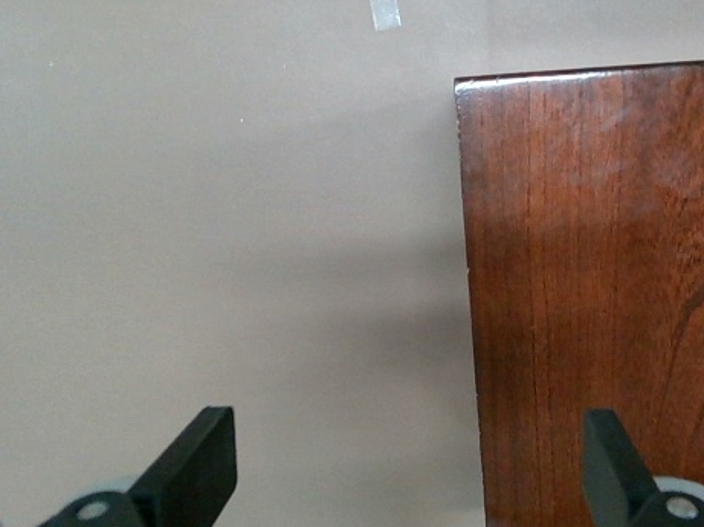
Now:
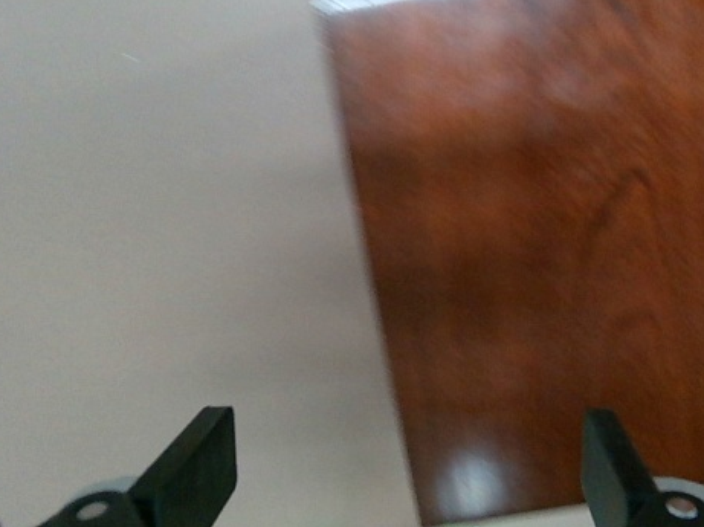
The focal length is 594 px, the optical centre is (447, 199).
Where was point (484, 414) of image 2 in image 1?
[568, 487]
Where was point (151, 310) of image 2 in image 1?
[224, 360]
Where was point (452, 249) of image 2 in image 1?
[553, 317]
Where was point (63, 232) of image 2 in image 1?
[154, 277]
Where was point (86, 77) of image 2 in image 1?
[200, 134]
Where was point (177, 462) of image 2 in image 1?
on the gripper
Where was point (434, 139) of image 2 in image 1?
[546, 211]
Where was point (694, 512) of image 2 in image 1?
on the gripper
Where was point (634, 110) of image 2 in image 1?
out of view
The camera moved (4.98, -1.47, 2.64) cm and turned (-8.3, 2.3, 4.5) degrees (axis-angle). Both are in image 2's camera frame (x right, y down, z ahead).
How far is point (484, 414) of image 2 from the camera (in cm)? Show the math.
Same point in image 1: (568, 487)
Lens distortion: small
Without the rotation = (568, 487) rotated by (8.3, -2.3, -4.5) degrees = (555, 377)
Parallax in x = 555 - 484 = 71 px
Pixels from centre = 555 - 447 = 108 px
Depth = (focal length * move right - pixels from centre * move ahead) / parallax = (594 * 4.98 - 108 * 2.64) / 71 = (2958.12 - 285.12) / 71 = 2673 / 71 = 37.6 cm
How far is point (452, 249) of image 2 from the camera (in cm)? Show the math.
Same point in image 1: (553, 317)
Lens distortion: small
Without the rotation = (553, 317) rotated by (8.3, -2.3, -4.5) degrees = (532, 222)
Parallax in x = 532 - 452 = 80 px
Pixels from centre = 532 - 447 = 85 px
Depth = (focal length * move right - pixels from centre * move ahead) / parallax = (594 * 4.98 - 85 * 2.64) / 80 = (2958.12 - 224.4) / 80 = 2733.72 / 80 = 34.2 cm
